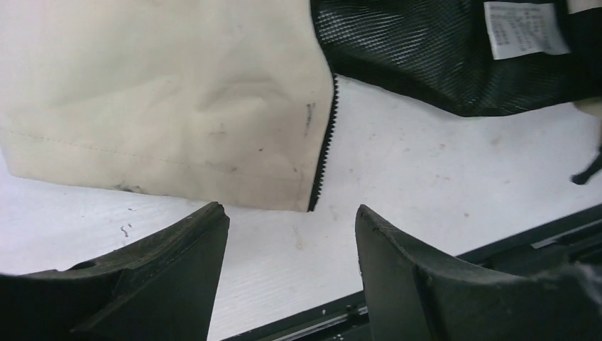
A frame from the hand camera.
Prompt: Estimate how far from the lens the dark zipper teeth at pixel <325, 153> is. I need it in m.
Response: About 0.232 m

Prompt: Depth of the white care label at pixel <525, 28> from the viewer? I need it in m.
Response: About 0.208 m

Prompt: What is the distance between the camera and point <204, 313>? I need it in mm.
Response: About 115 mm

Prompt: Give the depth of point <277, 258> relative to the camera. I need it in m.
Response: About 0.243 m

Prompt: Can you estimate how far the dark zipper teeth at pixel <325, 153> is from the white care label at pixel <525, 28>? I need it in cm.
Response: About 16.1 cm

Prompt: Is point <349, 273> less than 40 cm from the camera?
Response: Yes

